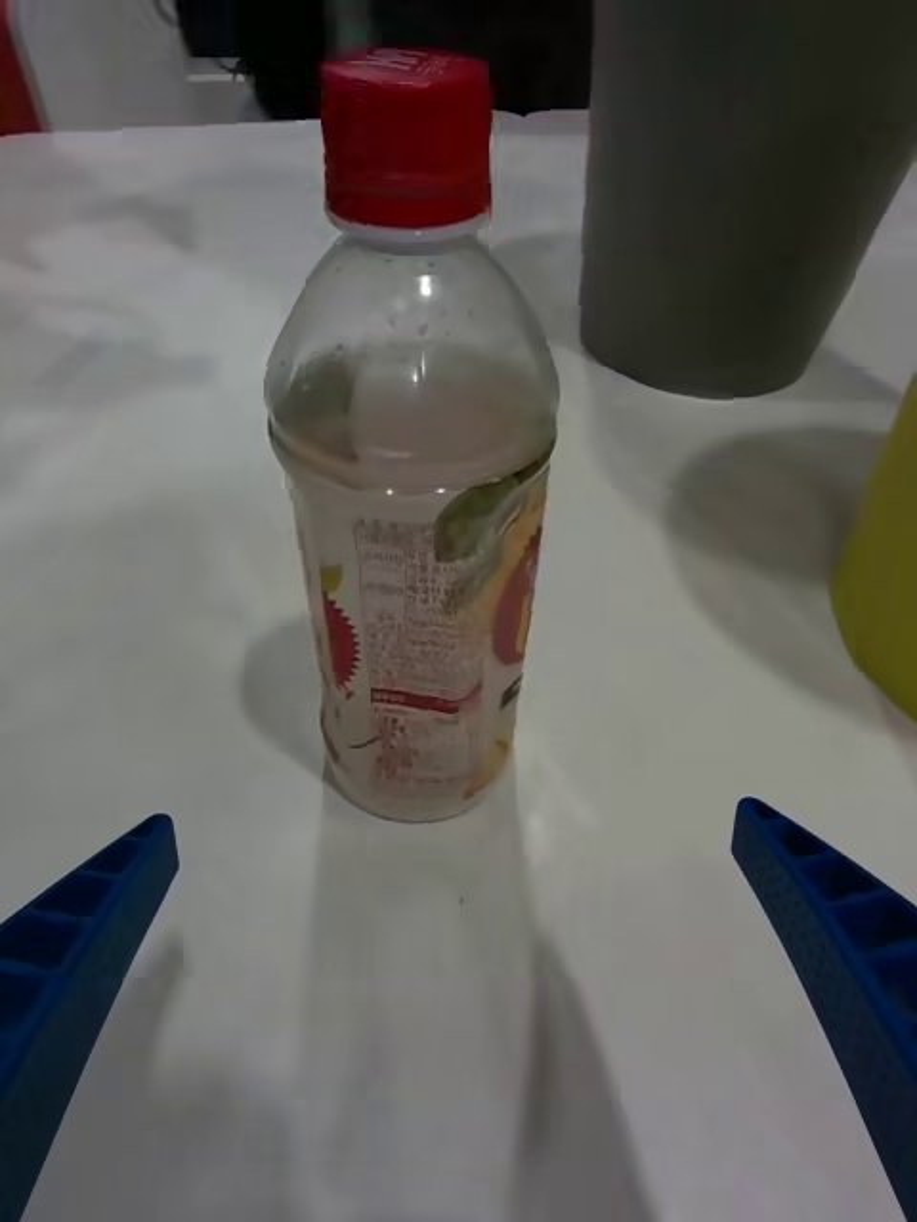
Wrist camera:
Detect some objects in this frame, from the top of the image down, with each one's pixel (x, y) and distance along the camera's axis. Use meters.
- gray cup: [746, 157]; 0.357 m
- plastic bottle with red cap: [411, 386]; 0.145 m

